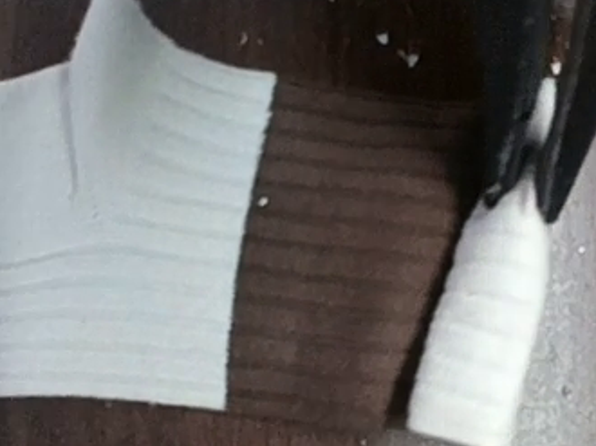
Seen from the camera, the surface at column 105, row 150 lies at a depth of 14.0cm.
The camera sees the surface at column 15, row 353 at a depth of 12.8cm.
The surface at column 120, row 396 appears at a camera distance of 12.8cm.
Of the surface at column 53, row 436 and the surface at column 165, row 20, the more remote from the camera is the surface at column 165, row 20.
From where the picture was taken, the surface at column 459, row 336 is about 12.2cm away.
The surface at column 230, row 136 has a depth from the camera of 14.2cm.
Measured in 3D, the distance from the surface at column 459, row 336 to the surface at column 120, row 396 is 7.5cm.
